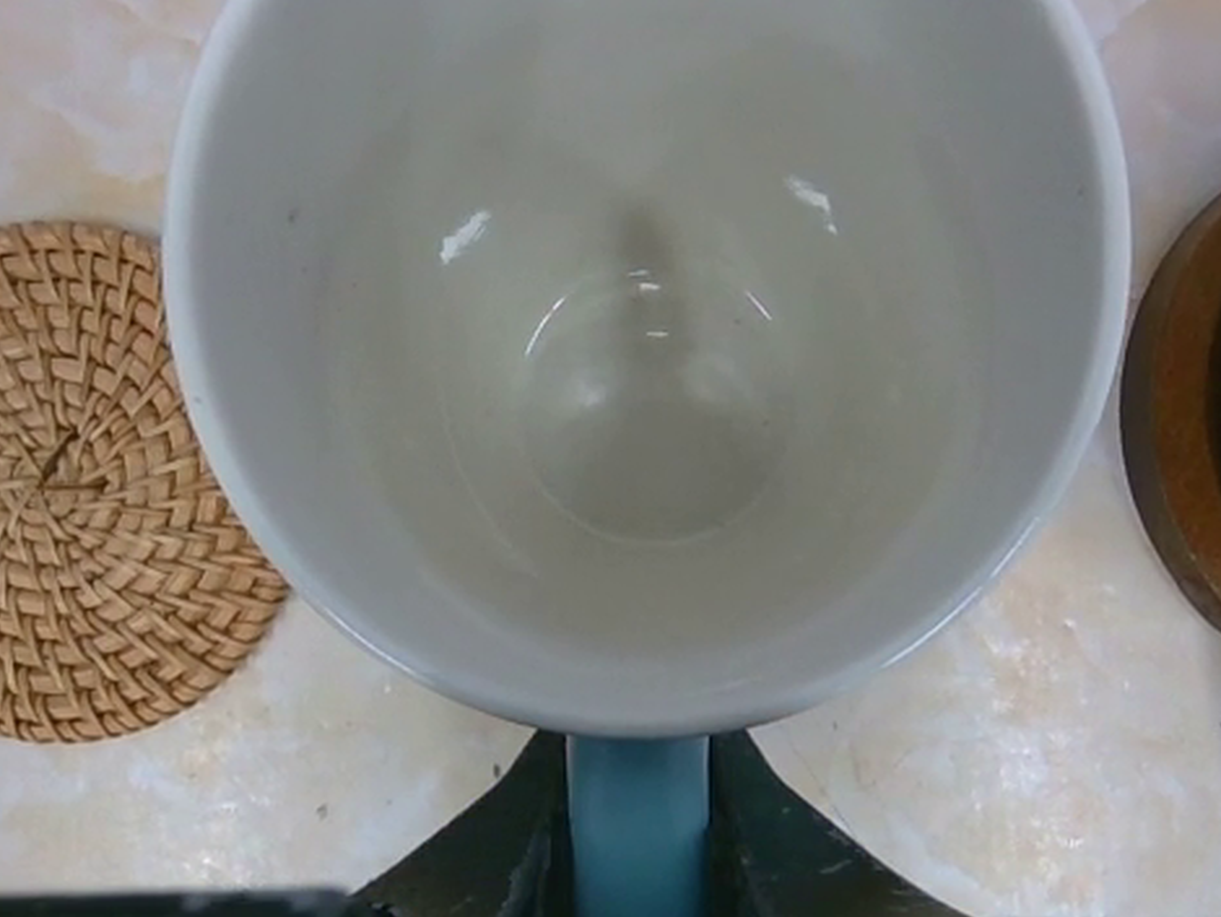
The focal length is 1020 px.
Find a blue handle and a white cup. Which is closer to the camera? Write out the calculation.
Blue handle: at (635, 791), depth ~ 9.8 cm
White cup: at (645, 323), depth ~ 15.1 cm
Comparison: 9.8 < 15.1
Answer: blue handle
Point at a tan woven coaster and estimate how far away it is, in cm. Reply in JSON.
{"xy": [22, 539], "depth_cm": 19.0}
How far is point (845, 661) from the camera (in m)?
0.083
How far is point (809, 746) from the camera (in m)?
0.198
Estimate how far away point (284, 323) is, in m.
0.092
